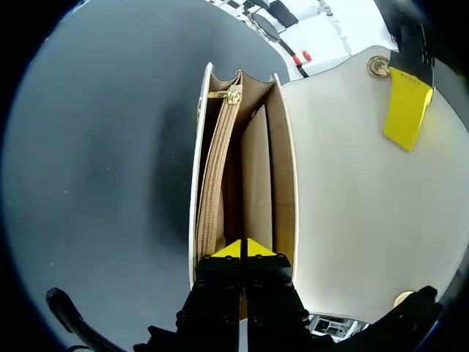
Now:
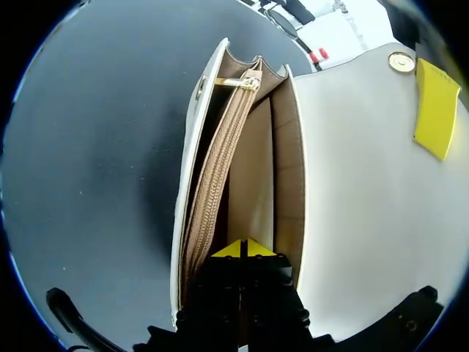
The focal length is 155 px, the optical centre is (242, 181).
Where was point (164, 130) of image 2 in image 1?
[137, 134]
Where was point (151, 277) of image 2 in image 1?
[128, 271]
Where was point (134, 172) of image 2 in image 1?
[111, 173]
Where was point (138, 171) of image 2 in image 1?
[114, 172]
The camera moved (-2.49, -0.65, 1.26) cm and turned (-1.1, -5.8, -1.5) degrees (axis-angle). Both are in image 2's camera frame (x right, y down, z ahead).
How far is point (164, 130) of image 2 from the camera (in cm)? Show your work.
Match in image 1: (137, 134)
Lens distortion: too large to triangulate
Depth by eye ≈ 14.9 cm
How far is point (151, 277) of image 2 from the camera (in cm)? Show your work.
Match in image 1: (128, 271)
Lens distortion: too large to triangulate
Depth by eye ≈ 13.4 cm
